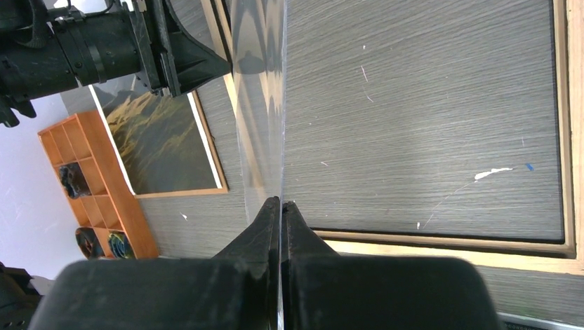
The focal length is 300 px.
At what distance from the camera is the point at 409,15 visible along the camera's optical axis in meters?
0.268

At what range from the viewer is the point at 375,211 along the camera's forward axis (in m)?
0.351

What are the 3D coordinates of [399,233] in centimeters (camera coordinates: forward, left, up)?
(34.5, -12.2, -7.8)

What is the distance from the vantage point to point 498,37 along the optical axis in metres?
0.240

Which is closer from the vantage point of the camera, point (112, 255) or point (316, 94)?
point (316, 94)

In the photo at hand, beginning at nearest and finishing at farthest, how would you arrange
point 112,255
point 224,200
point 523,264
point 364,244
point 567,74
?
1. point 567,74
2. point 523,264
3. point 364,244
4. point 224,200
5. point 112,255

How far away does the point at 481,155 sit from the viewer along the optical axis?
0.274 m

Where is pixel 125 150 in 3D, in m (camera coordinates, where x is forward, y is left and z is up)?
(0.608, 0.337, 0.028)

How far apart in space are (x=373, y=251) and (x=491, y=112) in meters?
0.195

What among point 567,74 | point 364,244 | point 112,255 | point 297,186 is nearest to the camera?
point 567,74

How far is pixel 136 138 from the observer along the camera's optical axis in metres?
0.570

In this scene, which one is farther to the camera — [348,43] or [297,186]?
[297,186]

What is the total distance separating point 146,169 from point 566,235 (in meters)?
0.616

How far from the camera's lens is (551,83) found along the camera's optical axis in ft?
0.764

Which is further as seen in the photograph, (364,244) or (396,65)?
(364,244)

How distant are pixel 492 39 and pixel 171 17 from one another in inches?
10.84

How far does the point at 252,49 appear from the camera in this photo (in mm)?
356

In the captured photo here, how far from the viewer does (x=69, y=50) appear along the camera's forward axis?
24.6cm

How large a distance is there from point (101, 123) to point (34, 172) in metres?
0.275

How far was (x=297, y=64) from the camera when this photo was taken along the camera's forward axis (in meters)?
0.343

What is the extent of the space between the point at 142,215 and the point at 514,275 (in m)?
0.657

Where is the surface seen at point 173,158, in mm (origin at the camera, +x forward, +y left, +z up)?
(527, 208, 11)

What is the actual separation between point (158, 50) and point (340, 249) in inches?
12.02
